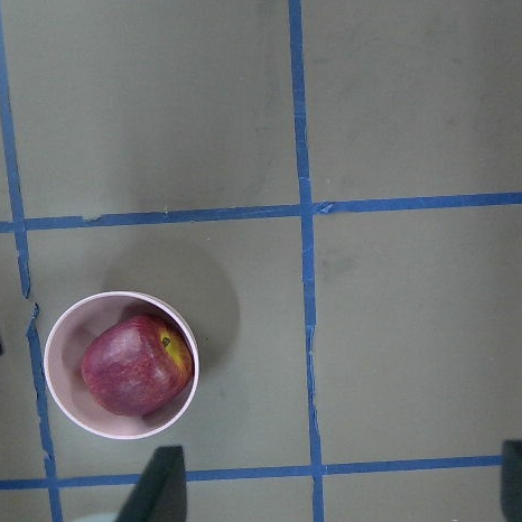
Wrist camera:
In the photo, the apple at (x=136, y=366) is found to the left of the gripper.
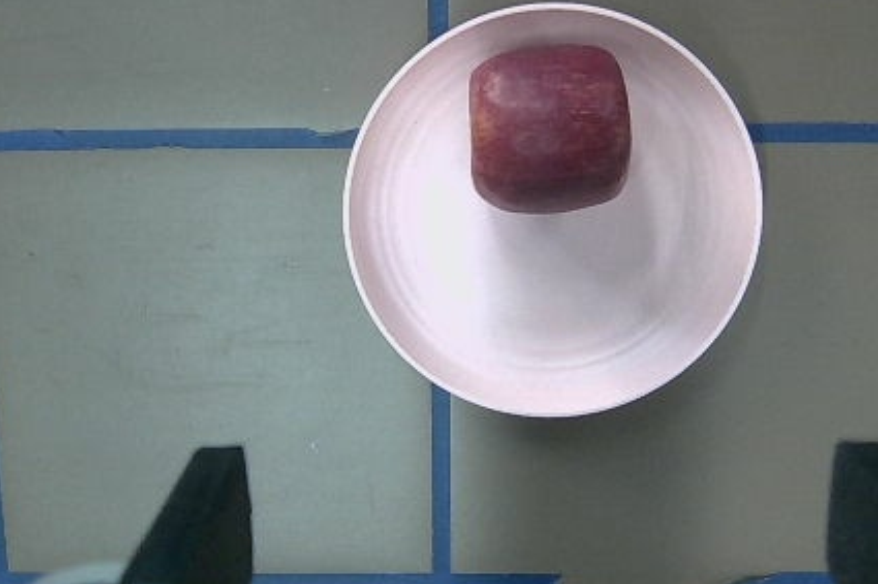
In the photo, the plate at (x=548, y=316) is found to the right of the gripper.
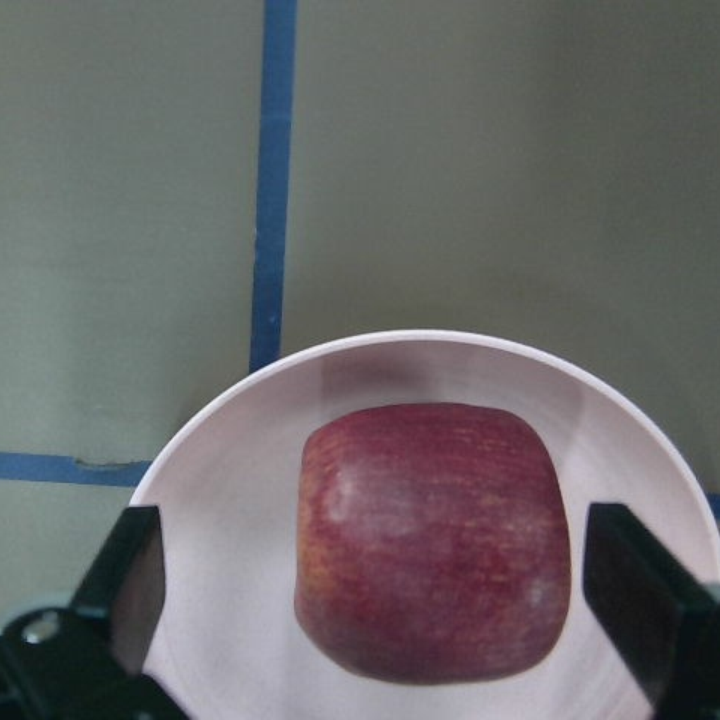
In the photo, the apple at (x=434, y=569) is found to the right of the gripper.
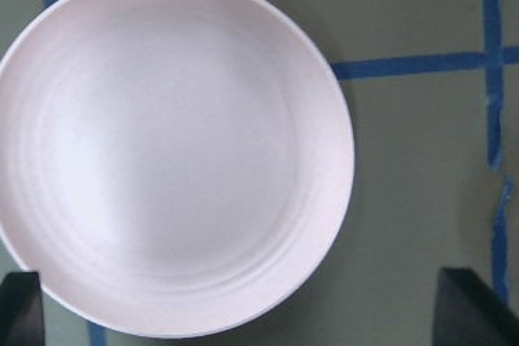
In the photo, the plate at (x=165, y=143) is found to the left of the gripper.
